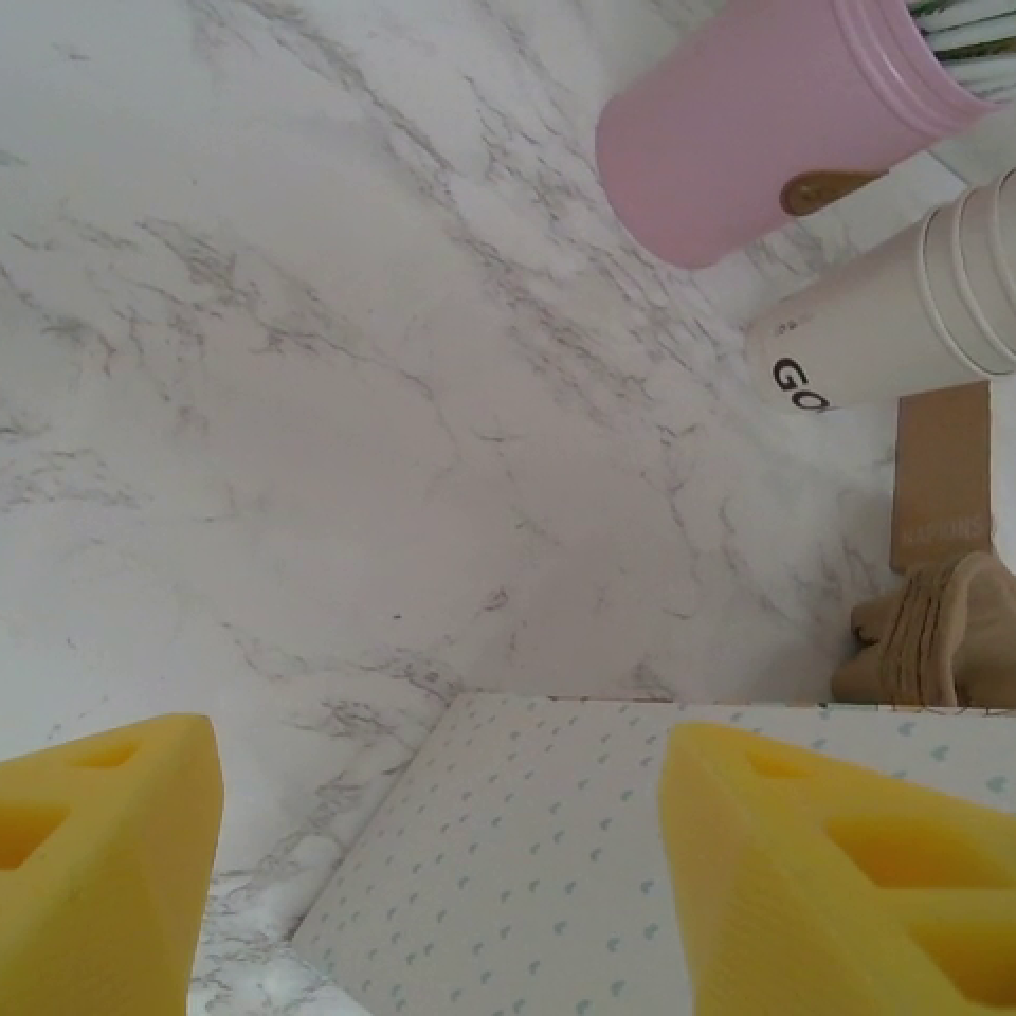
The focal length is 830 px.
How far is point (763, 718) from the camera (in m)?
0.206
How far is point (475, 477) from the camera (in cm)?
35.7
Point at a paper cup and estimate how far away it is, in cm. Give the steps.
Position in the image: (858, 337)
Endpoints: (830, 275), (877, 399)
Size in pixels = sqrt((877 - 830)**2 + (399 - 275)**2) = 133 px
Actual size ~ 6.8 cm
Depth = focal length * actual size / size in pixels = 830 * 6.8 / 133 = 42.4 cm
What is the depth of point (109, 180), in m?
0.301
